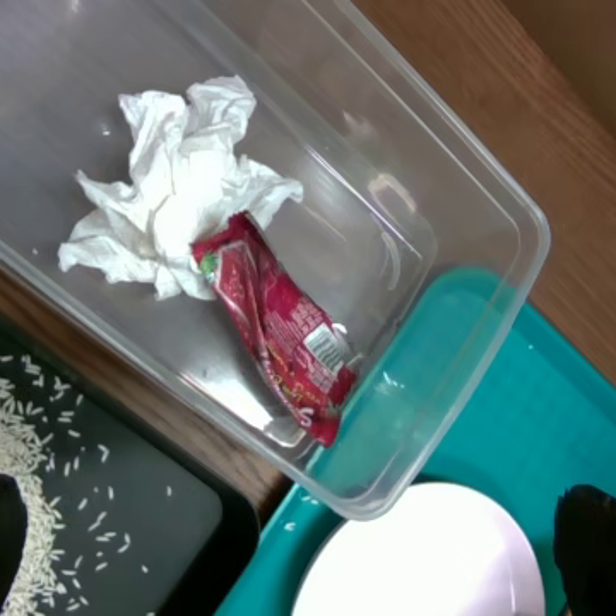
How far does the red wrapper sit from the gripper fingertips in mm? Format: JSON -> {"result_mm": 225}
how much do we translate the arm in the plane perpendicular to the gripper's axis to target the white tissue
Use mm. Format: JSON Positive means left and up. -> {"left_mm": 49, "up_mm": 6}
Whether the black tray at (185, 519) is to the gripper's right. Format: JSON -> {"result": false}
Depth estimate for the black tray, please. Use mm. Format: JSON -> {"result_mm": 315}
